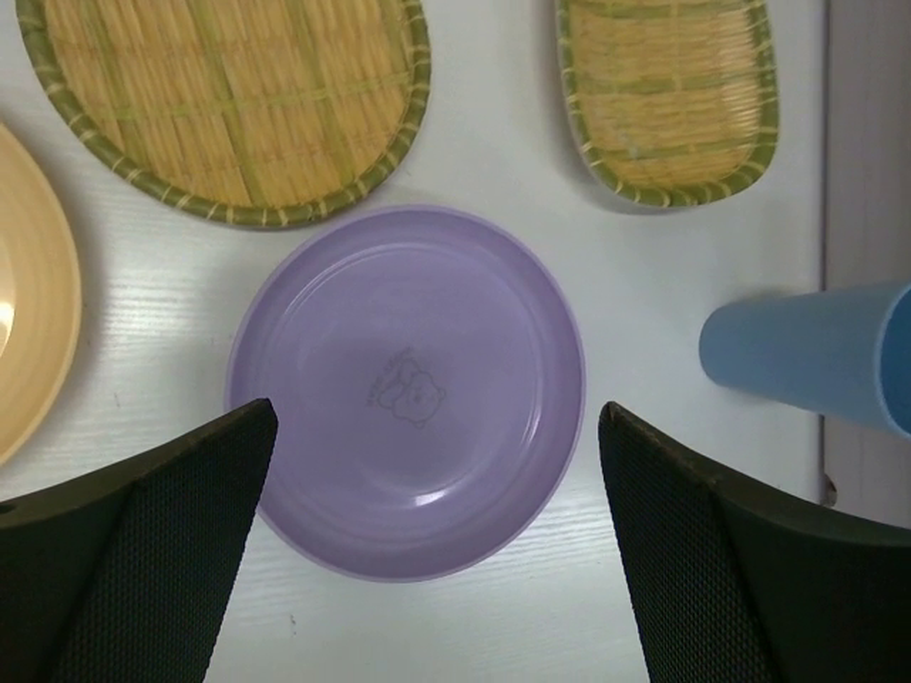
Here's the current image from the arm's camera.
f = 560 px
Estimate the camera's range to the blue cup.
About 30.3 centimetres
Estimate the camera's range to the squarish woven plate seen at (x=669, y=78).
About 36.7 centimetres
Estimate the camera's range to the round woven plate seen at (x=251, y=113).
About 27.0 centimetres
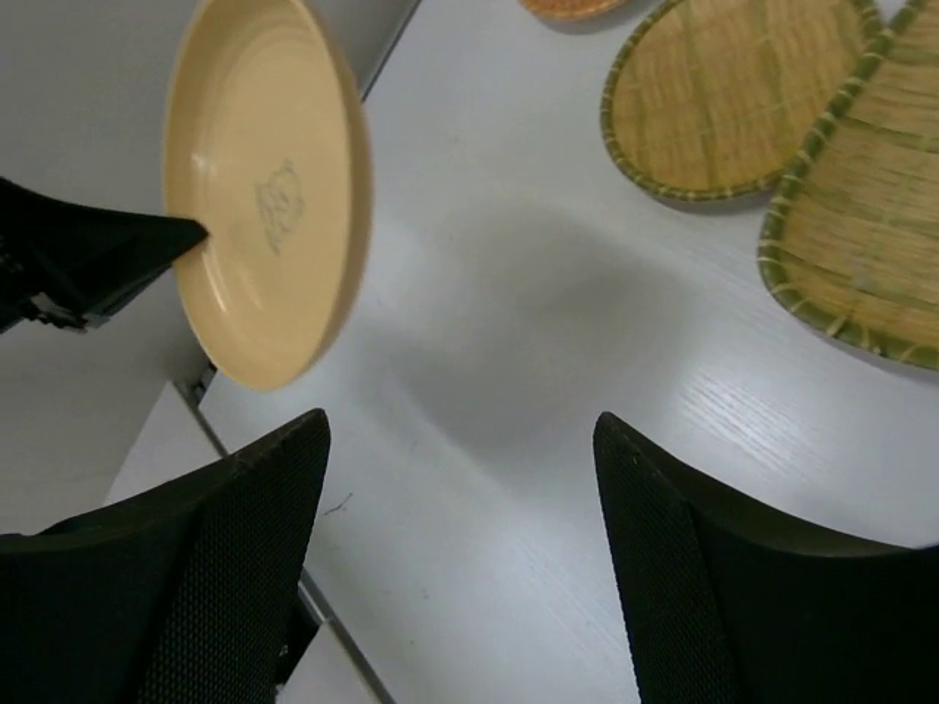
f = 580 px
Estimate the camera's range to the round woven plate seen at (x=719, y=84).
About 39.7 centimetres
